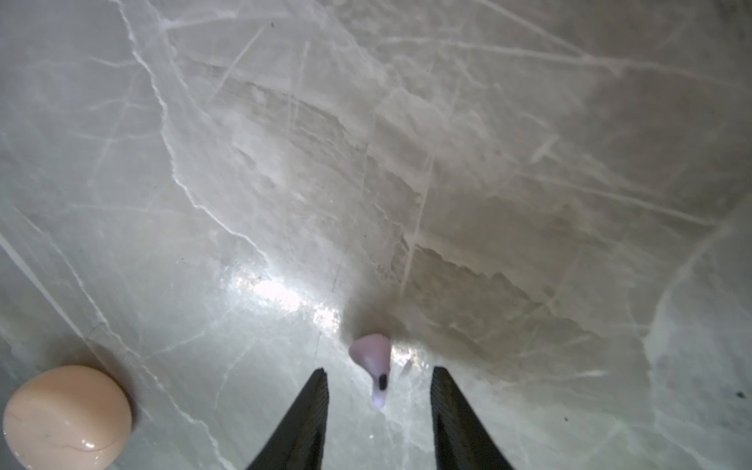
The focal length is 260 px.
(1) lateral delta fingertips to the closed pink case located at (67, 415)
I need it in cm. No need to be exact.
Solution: left 13
